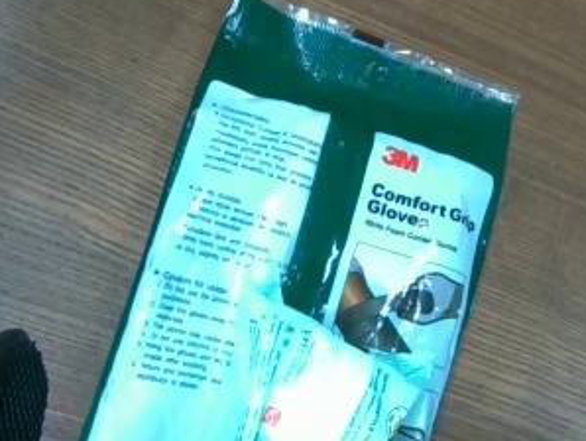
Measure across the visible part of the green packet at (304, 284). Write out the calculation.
Actual size ≈ 12.7 cm
Edge pixels: (152, 234), (458, 335)
Size in the image = √((458 - 152)² + (335 - 234)²) = 322 px
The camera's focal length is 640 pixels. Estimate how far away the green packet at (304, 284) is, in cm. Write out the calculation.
Distance = focal length × actual size / size in the image = 640 × 12.7 / 322 = 25.2 cm
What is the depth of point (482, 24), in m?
0.313
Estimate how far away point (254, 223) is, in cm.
24.6
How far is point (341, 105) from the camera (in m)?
0.272
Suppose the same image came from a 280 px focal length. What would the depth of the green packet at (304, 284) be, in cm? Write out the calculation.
Distance = focal length × actual size / size in the image = 280 × 12.7 / 322 = 11.0 cm
